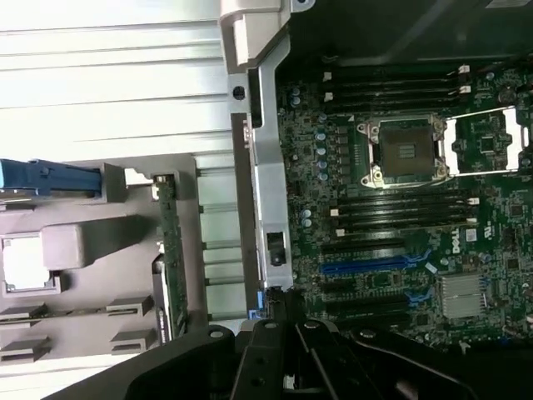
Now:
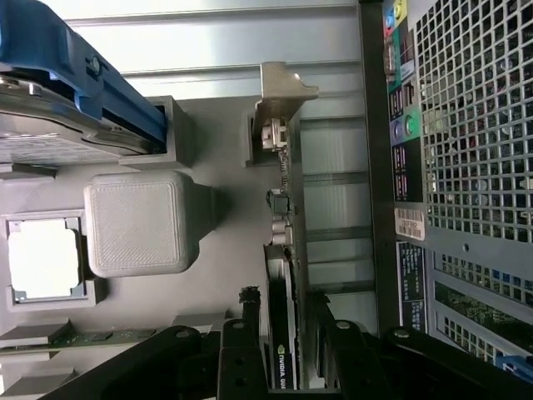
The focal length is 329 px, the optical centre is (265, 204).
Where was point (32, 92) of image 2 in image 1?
[15, 192]
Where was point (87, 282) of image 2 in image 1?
[55, 278]
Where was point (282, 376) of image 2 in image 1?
[162, 328]
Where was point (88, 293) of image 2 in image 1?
[56, 285]
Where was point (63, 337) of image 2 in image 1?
[39, 314]
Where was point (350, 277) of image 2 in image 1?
[232, 273]
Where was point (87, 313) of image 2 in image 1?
[55, 298]
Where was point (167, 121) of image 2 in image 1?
[101, 177]
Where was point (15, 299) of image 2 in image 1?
[7, 289]
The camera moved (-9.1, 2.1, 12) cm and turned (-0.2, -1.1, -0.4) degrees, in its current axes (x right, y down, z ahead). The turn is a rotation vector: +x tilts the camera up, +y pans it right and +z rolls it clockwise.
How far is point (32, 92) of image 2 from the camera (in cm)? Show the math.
Same point in image 1: (15, 192)
Lens distortion: small
Corrected for the turn = (15, 192) rotated by (0.2, 1.1, 0.4) degrees = (25, 189)
Shift in y = 189 - 92 = 97 px
Pixels from centre = 189 - 204 = -15 px
Depth = (focal length × move down - pixels from centre × move ahead) / shift = (329 × 2.1 - (-15) × 12) / 97 = (690.9 - (-180)) / 97 = 870.9 / 97 = 9.0 cm
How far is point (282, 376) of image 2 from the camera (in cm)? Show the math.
Same point in image 1: (162, 328)
Lens distortion: small
Corrected for the turn = (162, 328) rotated by (0.2, 1.1, 0.4) degrees = (168, 325)
Shift in x = 168 - 282 = -114 px
Pixels from centre = 168 - 265 = -97 px
Depth = (focal length × move right - pixels from centre × move ahead) / shift = (329 × (-9.1) - (-97) × 12) / (-114) = (-2993.9 - (-1164)) / (-114) = -1829.9 / (-114) = 16.1 cm
